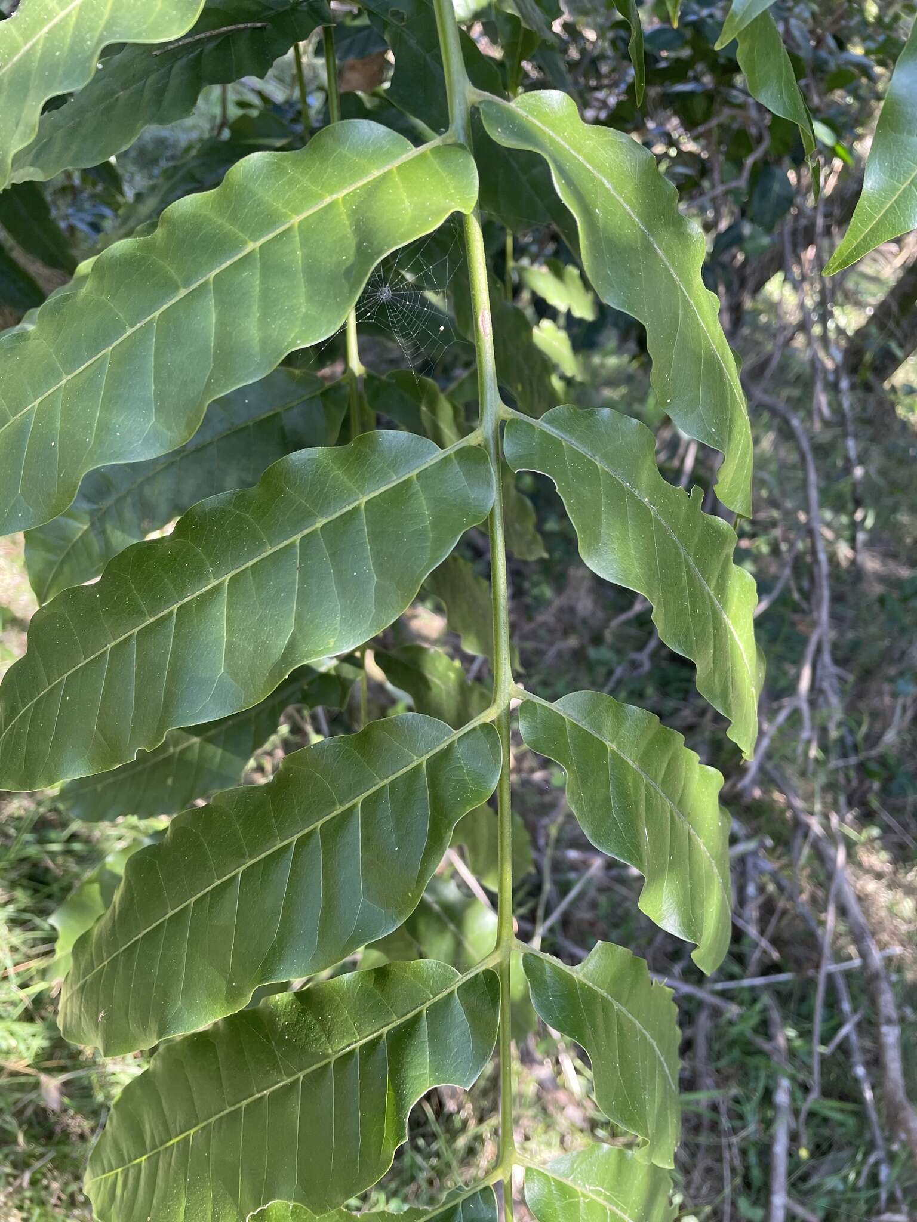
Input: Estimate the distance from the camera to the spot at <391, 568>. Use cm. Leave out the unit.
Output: 34.4
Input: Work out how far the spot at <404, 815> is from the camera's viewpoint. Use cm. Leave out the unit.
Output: 35.0
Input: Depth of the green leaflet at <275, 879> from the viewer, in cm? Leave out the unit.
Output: 35.0
